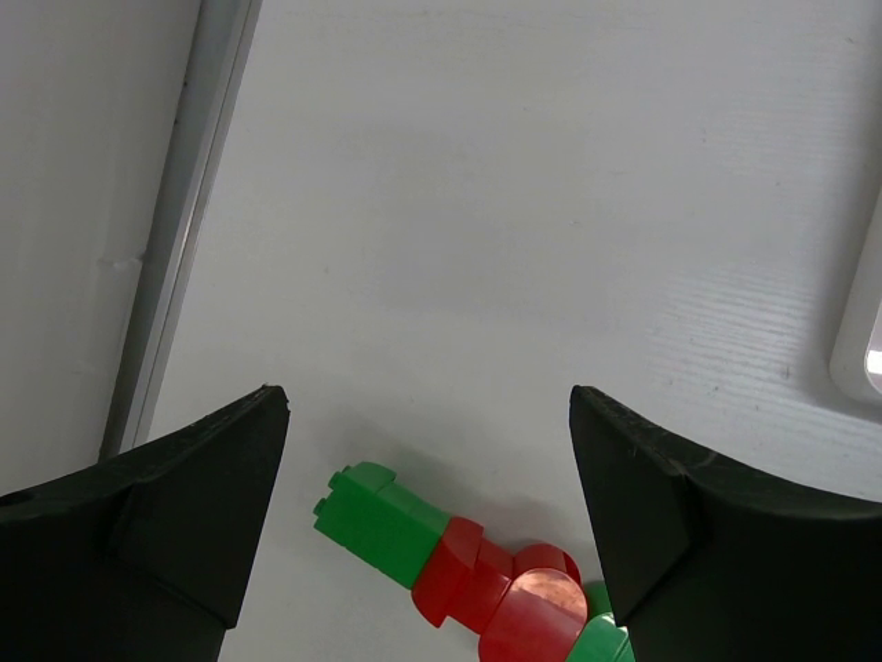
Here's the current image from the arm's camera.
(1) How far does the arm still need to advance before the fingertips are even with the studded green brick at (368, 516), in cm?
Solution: ~1.7 cm
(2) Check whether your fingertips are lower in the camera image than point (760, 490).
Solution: no
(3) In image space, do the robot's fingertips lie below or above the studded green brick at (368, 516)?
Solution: above
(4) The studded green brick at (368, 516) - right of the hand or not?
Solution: no
